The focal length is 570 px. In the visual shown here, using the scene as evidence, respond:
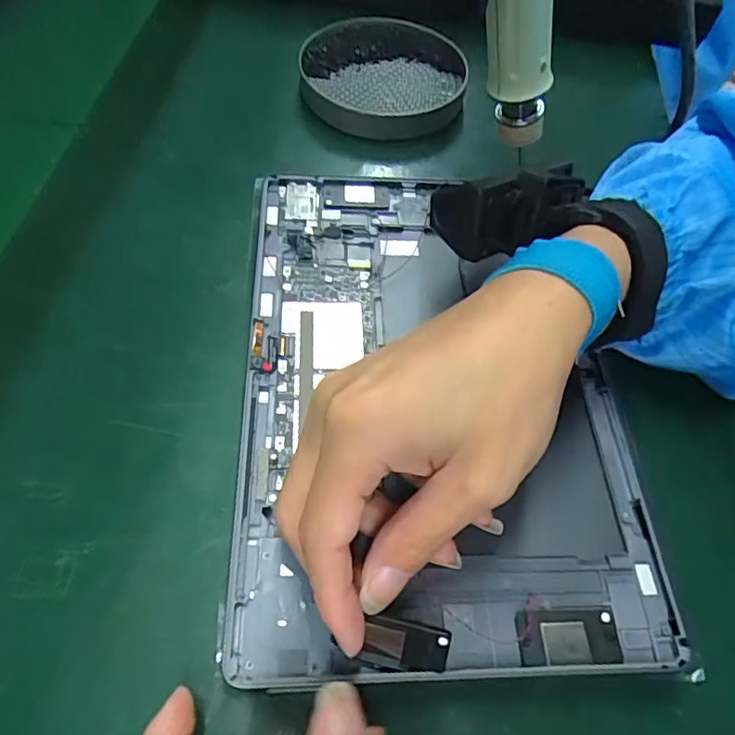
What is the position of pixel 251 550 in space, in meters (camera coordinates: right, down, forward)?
(-0.044, 0.069, 0.216)

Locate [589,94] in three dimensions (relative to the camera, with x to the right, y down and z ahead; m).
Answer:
(0.189, -0.232, 0.485)

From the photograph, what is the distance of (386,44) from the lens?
0.420 meters

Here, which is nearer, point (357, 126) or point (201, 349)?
point (201, 349)

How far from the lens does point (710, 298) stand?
0.242 metres

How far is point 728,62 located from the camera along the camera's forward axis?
2.521 ft

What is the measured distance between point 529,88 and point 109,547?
30.2 centimetres

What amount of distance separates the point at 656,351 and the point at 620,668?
5.35 inches

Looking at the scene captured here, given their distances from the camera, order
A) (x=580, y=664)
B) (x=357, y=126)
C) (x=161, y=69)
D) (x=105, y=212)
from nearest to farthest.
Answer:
(x=580, y=664)
(x=105, y=212)
(x=357, y=126)
(x=161, y=69)

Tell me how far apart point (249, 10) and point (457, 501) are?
0.475 m

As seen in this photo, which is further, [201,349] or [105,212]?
[105,212]

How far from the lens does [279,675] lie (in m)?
0.192

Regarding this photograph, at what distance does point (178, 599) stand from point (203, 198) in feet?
0.739

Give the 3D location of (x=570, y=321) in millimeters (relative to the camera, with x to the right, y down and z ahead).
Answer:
(67, -15, 188)

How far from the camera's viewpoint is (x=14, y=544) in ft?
0.749

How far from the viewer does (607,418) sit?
25.9 centimetres

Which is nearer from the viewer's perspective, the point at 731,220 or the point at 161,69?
the point at 731,220

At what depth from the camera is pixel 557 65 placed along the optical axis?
46.0cm

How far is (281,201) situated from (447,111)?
0.446ft

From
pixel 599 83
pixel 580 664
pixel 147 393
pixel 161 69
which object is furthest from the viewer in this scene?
pixel 599 83

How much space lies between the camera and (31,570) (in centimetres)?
22.4

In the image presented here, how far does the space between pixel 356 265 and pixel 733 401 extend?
201 millimetres

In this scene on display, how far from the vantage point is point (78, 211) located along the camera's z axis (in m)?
0.327
